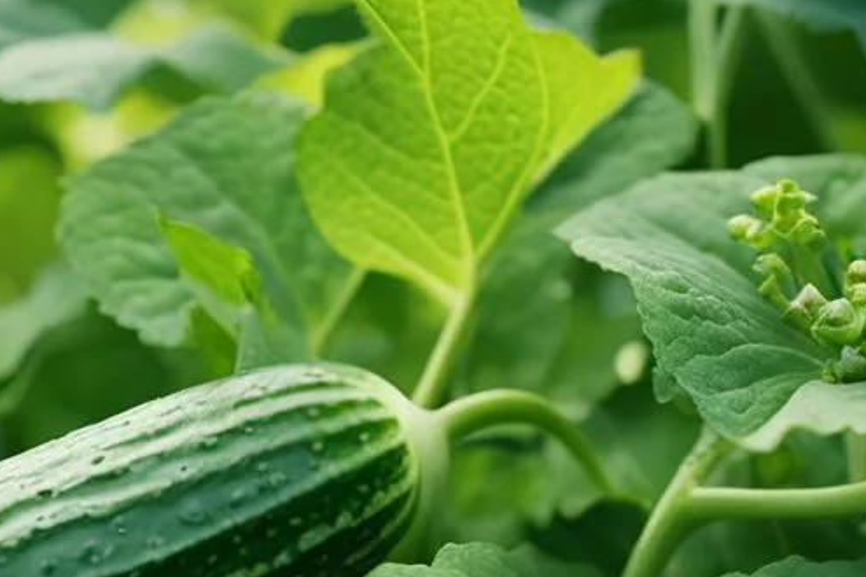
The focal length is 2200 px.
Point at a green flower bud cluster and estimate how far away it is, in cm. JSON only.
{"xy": [858, 296], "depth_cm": 43.9}
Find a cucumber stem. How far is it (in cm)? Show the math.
Pixel: (525, 415)
Opposite edges: (455, 401), (613, 478)
Size in the image = √((613 − 455)² + (478 − 401)²) = 176 px
Physical size ≈ 3.9 cm
Distance = focal length × physical size / size in the image = 2200 × 3.9 / 176 = 48.8 cm
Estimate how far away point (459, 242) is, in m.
0.519
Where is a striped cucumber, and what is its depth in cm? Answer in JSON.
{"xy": [98, 556], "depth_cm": 44.3}
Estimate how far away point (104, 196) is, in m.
0.542
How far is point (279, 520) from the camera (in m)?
0.448
